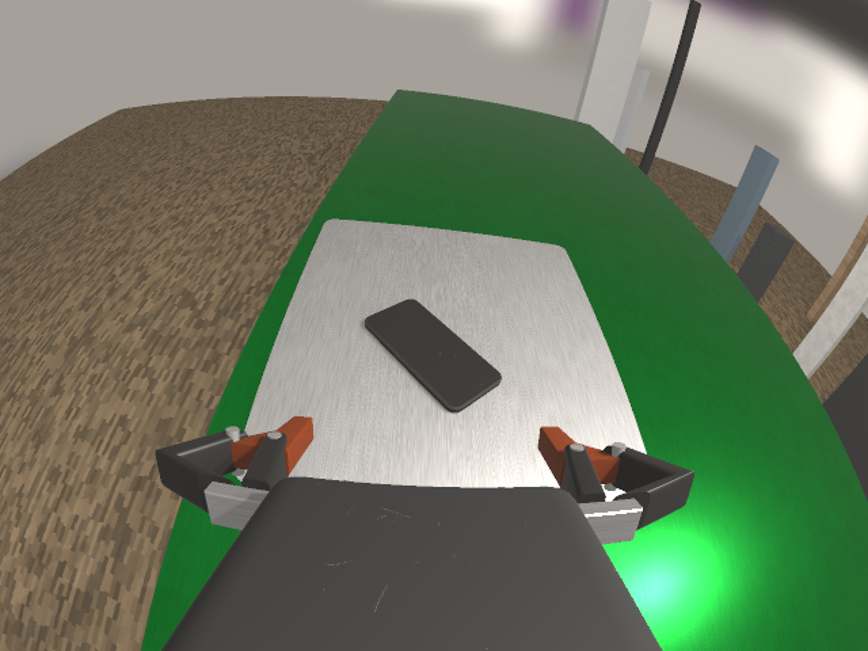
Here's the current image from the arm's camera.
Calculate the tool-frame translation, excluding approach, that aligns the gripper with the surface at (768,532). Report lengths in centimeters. 34.6 centimeters right and 18.8 centimeters down should do it.
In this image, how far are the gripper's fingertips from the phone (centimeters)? 24.6 centimeters.
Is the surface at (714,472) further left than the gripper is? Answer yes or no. No
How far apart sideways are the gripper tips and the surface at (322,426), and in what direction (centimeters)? From here, 9.0 centimeters left.
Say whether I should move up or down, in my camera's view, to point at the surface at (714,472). Down from the camera's view.
